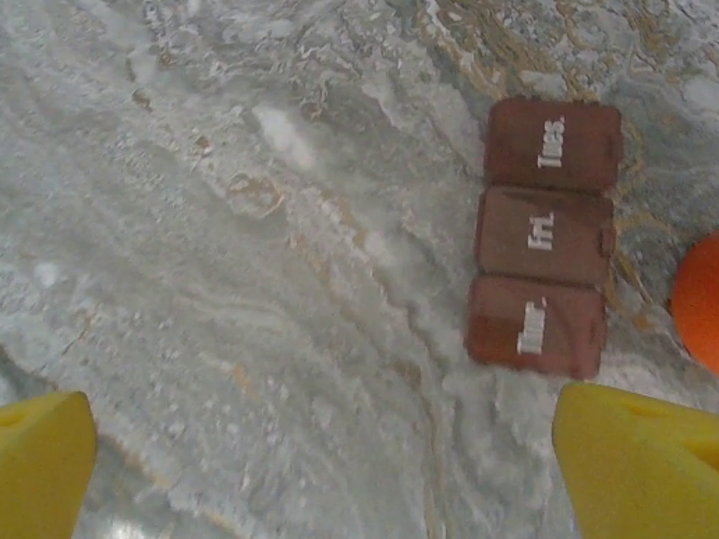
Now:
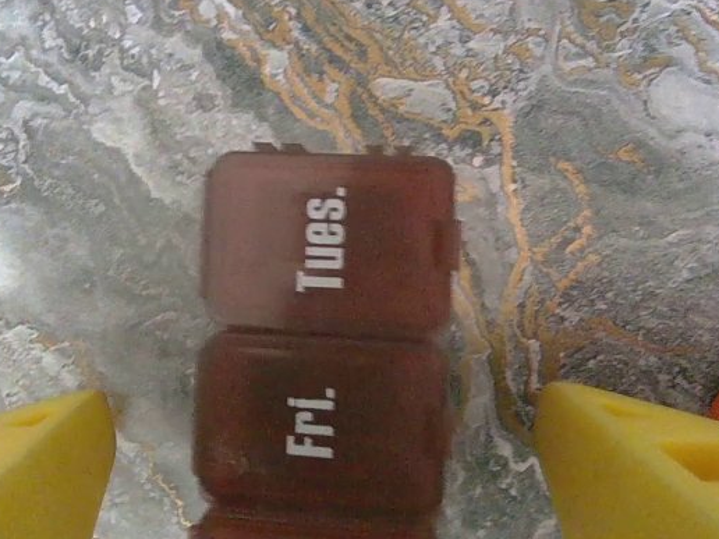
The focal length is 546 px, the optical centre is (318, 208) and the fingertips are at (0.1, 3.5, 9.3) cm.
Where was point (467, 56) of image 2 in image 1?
[576, 62]
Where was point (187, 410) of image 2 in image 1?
[399, 239]
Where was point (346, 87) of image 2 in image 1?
[505, 74]
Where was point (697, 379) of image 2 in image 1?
[702, 252]
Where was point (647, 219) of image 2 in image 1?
[678, 158]
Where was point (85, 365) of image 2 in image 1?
[345, 211]
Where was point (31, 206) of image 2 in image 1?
[325, 124]
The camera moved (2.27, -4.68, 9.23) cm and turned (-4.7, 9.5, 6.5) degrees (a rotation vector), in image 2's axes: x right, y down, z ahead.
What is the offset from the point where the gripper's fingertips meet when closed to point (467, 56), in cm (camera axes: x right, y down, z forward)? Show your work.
In image 1: (576, 62)
Lens distortion: small
With the camera's turn undone = (576, 62) rotated by (4.7, -9.5, -6.5) degrees = (458, 0)
Disparity in y = 0 - 56 = -56 px
Pixels from centre = 0 - 208 = -208 px
Depth = (focal length * move down - pixels from centre * move ahead) / disparity = (546 * (-4.68) - (-208) * 9.23) / (-56) = (-2555.28 - (-1919.84)) / (-56) = -635.44 / (-56) = 11.3 cm
Right of the camera = (x - centre x) * depth / focal length = (467 - 318) * 11.3 / 546 = 3.1 cm
Down from the camera = (y - centre y) * depth / focal length = (56 - 208) * 11.3 / 546 = -3.1 cm
From the fingertips = (right, down, depth) - fingertips = (3.1, -3.1, 11.3) - (0.1, 3.5, 9.3) = (3.0, -6.6, 2.0) cm
Would the fingertips close on that exact spot? no
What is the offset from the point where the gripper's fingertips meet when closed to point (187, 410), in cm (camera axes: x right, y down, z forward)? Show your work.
In image 1: (399, 239)
Lens distortion: small
With the camera's turn undone = (399, 239) rotated by (4.7, -9.5, -6.5) degrees = (308, 190)
Disparity in y = 190 - 410 = -220 px
Pixels from centre = 190 - 208 = -18 px
Depth = (focal length * move down - pixels from centre * move ahead) / disparity = (546 * (-4.68) - (-18) * 9.23) / (-220) = (-2555.28 - (-166.14)) / (-220) = -2389.14 / (-220) = 10.9 cm
Right of the camera = (x - centre x) * depth / focal length = (187 - 318) * 10.9 / 546 = -2.6 cm
Down from the camera = (y - centre y) * depth / focal length = (410 - 208) * 10.9 / 546 = 4.0 cm
From the fingertips = (right, down, depth) - fingertips = (-2.6, 4.0, 10.9) - (0.1, 3.5, 9.3) = (-2.7, 0.5, 1.6) cm
Would the fingertips close on that exact spot? maybe
